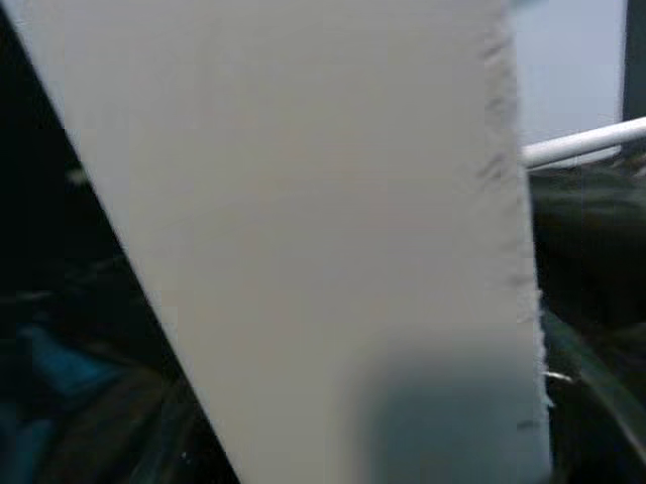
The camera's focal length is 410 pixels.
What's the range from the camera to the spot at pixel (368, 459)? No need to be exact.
6 cm.
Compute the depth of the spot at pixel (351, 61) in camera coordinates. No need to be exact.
5 cm.
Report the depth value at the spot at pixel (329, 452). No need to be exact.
6 cm.
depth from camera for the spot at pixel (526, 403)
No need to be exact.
6 cm.
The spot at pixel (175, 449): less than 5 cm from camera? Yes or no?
No.
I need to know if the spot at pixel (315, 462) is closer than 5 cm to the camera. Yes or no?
No.
